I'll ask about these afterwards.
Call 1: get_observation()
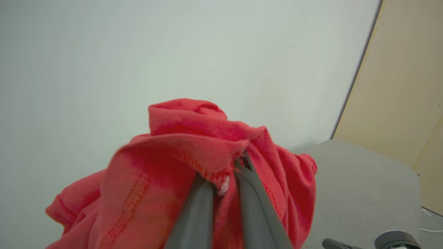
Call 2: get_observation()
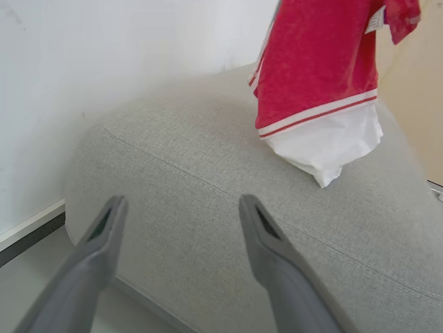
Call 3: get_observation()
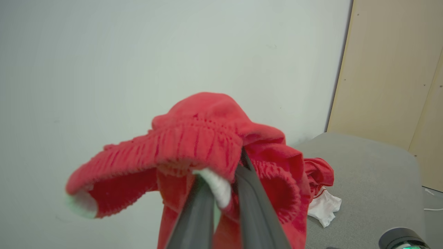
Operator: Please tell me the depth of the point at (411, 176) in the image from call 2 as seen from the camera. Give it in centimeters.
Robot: 45.3
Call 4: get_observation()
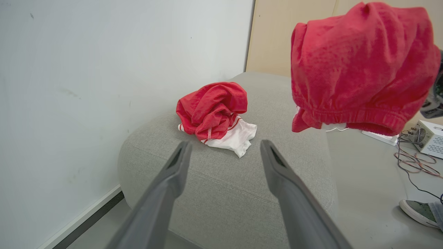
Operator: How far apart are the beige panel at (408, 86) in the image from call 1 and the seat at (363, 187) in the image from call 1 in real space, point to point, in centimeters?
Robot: 82.2
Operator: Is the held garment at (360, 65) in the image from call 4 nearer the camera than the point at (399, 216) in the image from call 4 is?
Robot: yes
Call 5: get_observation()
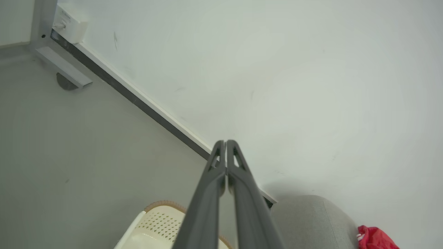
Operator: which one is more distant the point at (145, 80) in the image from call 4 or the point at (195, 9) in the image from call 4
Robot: point at (195, 9) in the image from call 4
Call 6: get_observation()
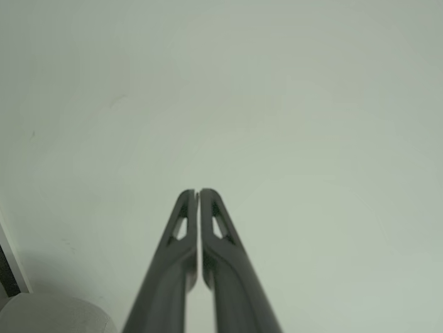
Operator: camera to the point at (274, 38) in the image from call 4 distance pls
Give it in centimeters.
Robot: 133.9
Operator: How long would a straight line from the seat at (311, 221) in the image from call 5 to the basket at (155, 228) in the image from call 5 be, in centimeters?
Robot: 50.1
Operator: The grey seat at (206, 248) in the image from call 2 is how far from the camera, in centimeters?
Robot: 32.4
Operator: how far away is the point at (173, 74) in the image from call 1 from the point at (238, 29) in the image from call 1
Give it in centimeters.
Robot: 27.1
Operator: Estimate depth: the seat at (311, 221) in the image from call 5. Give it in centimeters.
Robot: 56.4
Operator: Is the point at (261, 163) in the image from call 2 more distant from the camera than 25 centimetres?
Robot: yes
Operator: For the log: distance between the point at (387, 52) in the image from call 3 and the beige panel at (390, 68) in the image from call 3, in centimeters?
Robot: 12.7
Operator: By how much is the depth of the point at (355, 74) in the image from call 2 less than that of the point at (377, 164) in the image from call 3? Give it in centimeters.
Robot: 38.2
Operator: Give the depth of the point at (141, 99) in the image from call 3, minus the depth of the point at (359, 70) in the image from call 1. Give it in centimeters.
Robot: -78.1
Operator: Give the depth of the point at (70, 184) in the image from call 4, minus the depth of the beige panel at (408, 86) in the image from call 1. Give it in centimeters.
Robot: -50.1
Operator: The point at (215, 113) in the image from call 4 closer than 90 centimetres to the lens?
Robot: yes
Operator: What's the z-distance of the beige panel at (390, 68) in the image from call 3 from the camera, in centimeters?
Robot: 104.6
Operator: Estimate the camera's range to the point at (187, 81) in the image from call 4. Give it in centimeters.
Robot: 81.7
